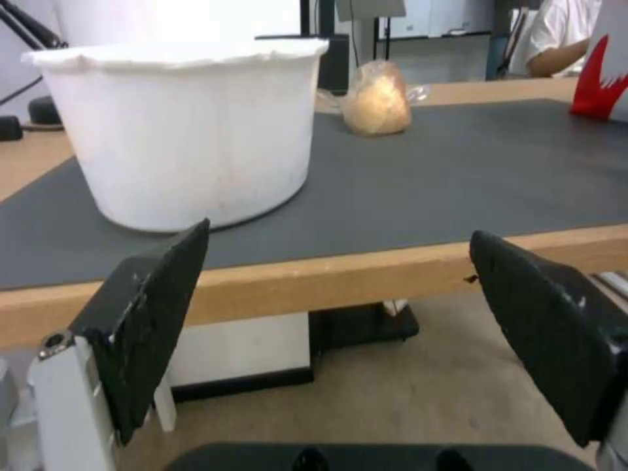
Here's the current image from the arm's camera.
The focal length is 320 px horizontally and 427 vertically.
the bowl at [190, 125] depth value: 7.9 inches.
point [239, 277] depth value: 8.2 inches.
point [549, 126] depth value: 18.1 inches.
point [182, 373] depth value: 41.7 inches.
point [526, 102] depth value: 23.5 inches.
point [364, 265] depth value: 8.5 inches.
